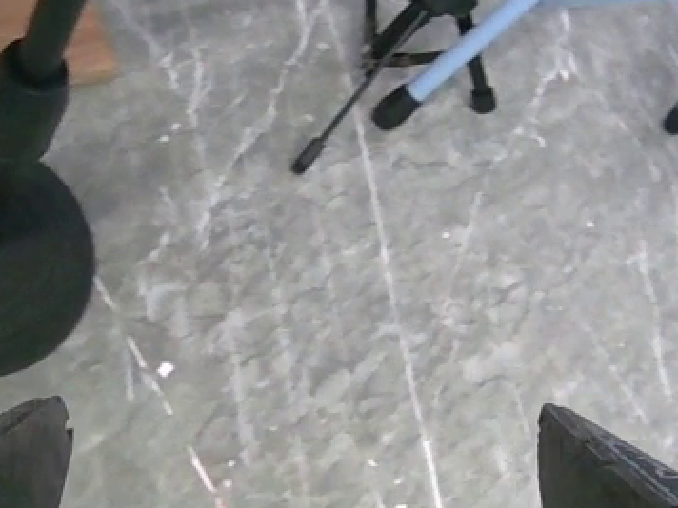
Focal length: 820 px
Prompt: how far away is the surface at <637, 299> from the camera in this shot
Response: Roughly 58.0 centimeters.

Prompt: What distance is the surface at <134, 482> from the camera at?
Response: I'd estimate 35.5 centimeters.

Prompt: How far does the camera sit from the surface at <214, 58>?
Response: Estimated at 46.3 centimeters.

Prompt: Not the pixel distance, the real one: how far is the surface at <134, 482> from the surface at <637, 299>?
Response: ~38.1 centimeters

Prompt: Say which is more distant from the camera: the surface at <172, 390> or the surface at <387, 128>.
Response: The surface at <387, 128> is the more distant one.

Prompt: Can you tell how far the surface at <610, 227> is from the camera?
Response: It's about 59.3 centimeters away.

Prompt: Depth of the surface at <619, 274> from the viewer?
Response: That's 58.0 centimeters.

